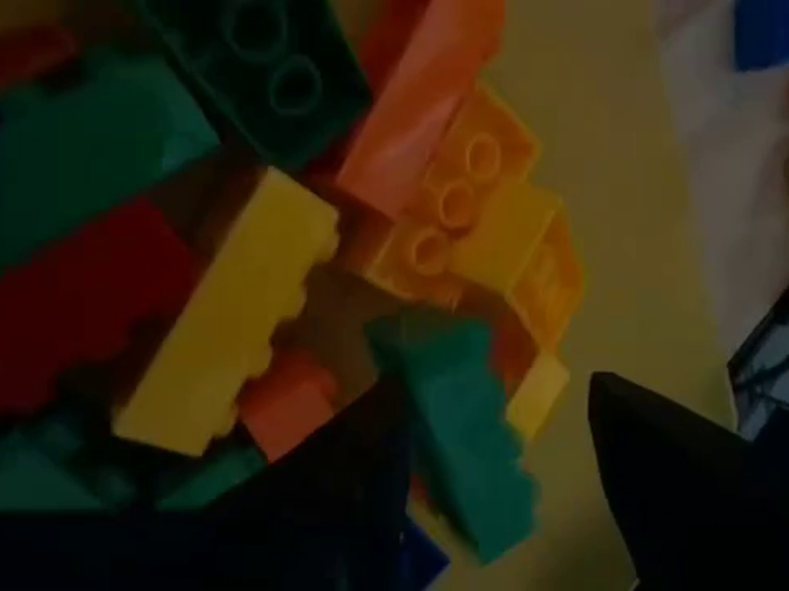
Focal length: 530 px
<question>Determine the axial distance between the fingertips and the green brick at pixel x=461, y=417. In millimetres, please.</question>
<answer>9 millimetres</answer>
